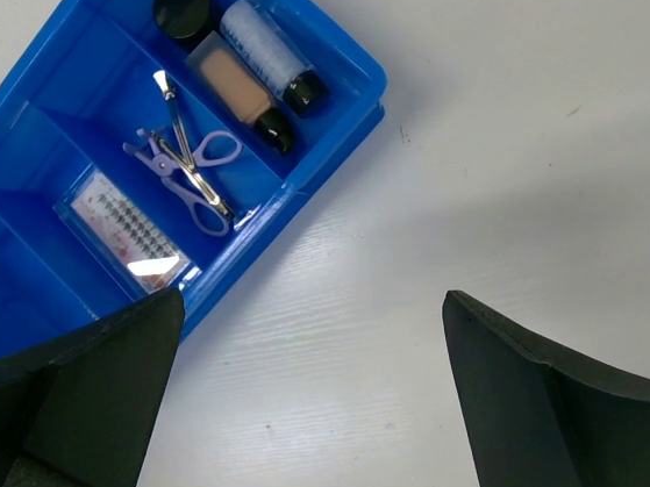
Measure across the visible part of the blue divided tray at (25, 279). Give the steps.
Actual size ≈ 20.4 cm
Edge pixels: (10, 73), (237, 276)
Apparent size = √((237 - 10)² + (276 - 73)²) = 305 px
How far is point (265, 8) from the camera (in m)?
0.320
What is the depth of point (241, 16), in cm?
31.9
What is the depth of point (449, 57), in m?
0.333
